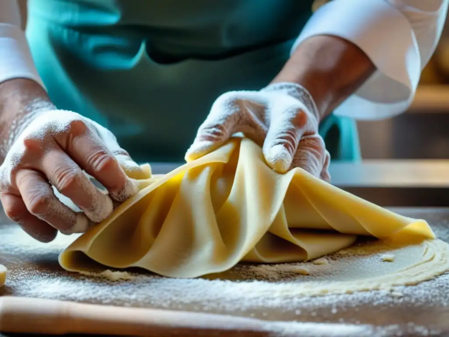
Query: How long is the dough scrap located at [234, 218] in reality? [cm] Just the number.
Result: 29.0
